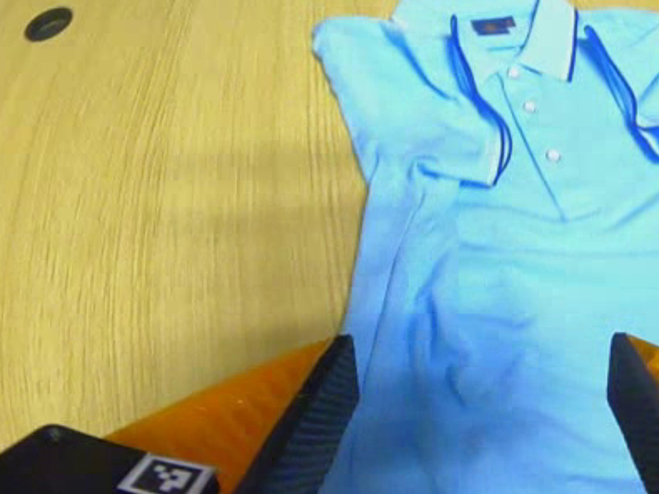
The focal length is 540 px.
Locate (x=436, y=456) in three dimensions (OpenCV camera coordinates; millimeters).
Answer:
(45, 123, 250)

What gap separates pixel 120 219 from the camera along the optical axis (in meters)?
0.34

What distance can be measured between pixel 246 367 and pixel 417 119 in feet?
0.69

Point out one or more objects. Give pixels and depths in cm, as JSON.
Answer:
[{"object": "light-blue polo shirt", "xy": [553, 312], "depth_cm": 27.6}, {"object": "light wooden table", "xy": [117, 181], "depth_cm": 35.1}]

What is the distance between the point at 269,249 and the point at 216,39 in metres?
0.23

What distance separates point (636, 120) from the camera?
32.6 cm

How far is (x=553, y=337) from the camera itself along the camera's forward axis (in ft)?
0.88

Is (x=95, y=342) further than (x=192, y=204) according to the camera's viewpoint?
No

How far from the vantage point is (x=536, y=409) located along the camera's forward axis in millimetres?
253

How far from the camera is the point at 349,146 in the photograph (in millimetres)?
351

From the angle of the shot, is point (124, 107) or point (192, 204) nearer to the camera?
point (192, 204)

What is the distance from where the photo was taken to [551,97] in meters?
0.36

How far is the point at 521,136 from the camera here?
340mm

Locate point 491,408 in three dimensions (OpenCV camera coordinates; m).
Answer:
(0.076, 0.097, 0.257)

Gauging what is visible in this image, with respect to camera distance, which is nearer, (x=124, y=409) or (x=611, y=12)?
(x=124, y=409)

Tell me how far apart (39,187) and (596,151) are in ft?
1.32

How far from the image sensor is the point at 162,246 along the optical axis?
0.33 m

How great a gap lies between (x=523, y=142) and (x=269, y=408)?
28.7 cm
